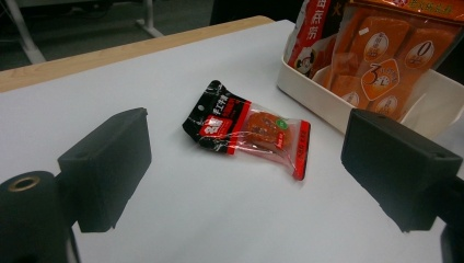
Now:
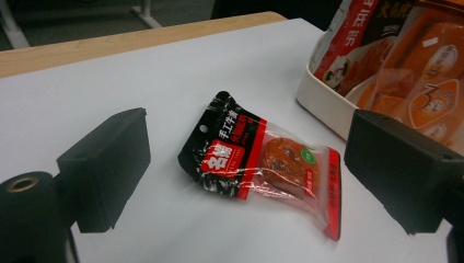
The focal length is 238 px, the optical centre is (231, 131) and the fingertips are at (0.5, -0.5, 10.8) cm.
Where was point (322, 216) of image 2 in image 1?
[291, 165]
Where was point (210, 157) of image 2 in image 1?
[206, 126]
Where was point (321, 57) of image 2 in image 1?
[291, 49]
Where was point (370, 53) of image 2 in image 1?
[332, 43]
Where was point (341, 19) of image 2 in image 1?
[302, 18]
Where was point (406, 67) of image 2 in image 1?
[351, 51]
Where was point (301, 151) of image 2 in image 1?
[276, 121]
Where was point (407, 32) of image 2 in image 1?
[347, 25]
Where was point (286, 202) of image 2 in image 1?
[264, 157]
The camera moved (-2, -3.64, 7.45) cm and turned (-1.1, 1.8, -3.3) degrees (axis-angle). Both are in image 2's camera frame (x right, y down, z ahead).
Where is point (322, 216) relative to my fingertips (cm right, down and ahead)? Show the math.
In image 1: (291, 165)
Lens distortion: small
With the camera's turn undone = (291, 165) rotated by (1.1, -1.8, 3.3) degrees = (281, 163)
Disparity in y = 163 - 216 = -53 px
Pixels from centre = 163 - 131 = 32 px
Depth = (focal length · move down - pixels from centre · move ahead) / disparity = (238 · (-3.64) - 32 · 7.45) / (-53) = (-866.32 - 238.4) / (-53) = -1104.72 / (-53) = 20.8 cm
Right of the camera = (x - centre x) · depth / focal length = (322 - 231) · 20.8 / 238 = 8.0 cm
Down from the camera = (y - centre y) · depth / focal length = (216 - 131) · 20.8 / 238 = 7.4 cm
From the fingertips = (right, down, depth) - fingertips = (8.0, 7.4, 20.8) - (0.5, -0.5, 10.8) = (7.5, 7.9, 10.0) cm
Between the fingers? no
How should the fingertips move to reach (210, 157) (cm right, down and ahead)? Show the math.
In image 1: (206, 126)
Lens distortion: small
With the camera's turn undone = (206, 126) rotated by (1.1, -1.8, 3.3) degrees = (199, 120)
Disparity in y = 120 - 157 = -37 px
Pixels from centre = 120 - 131 = -11 px
Depth = (focal length · move down - pixels from centre · move ahead) / disparity = (238 · (-3.64) - (-11) · 7.45) / (-37) = (-866.32 - (-81.95)) / (-37) = -784.37 / (-37) = 21.2 cm
Right of the camera = (x - centre x) · depth / focal length = (210 - 231) · 21.2 / 238 = -1.9 cm
Down from the camera = (y - centre y) · depth / focal length = (157 - 131) · 21.2 / 238 = 2.3 cm
From the fingertips = (right, down, depth) - fingertips = (-1.9, 2.3, 21.2) - (0.5, -0.5, 10.8) = (-2.4, 2.8, 10.4) cm
Between the fingers? no
